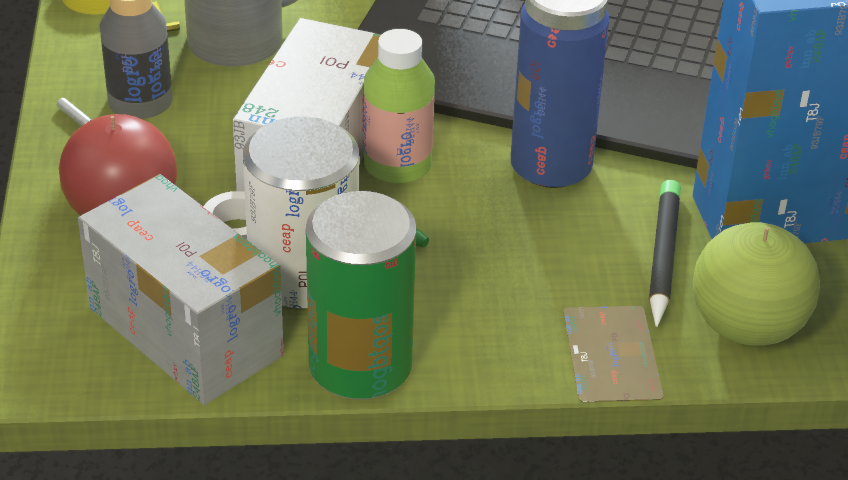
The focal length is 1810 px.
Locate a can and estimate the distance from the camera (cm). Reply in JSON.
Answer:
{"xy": [360, 294], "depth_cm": 107.2}

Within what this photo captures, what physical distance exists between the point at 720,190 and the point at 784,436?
996mm

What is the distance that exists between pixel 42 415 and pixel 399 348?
225 millimetres

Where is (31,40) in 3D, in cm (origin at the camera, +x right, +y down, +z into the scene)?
(-59.4, -30.2, 273.7)

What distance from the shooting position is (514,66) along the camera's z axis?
4.561ft

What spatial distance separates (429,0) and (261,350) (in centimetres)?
42.1

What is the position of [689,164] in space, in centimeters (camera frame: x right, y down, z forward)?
(19.3, -5.5, 131.8)

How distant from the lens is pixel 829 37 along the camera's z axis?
114.3 cm

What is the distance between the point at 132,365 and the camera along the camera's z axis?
1154 mm

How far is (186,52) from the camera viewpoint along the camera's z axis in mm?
1414

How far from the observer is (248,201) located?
115.8cm

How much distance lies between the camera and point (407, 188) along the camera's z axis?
129.5 centimetres

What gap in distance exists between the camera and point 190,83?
1.383 m

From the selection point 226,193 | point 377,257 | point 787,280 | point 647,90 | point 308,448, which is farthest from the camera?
point 308,448

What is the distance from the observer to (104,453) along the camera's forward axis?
211.4 cm

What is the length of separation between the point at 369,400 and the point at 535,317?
13.4 centimetres

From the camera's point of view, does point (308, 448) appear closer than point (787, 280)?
No

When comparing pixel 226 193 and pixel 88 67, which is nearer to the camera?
pixel 226 193

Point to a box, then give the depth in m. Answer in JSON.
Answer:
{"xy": [183, 287], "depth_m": 1.093}
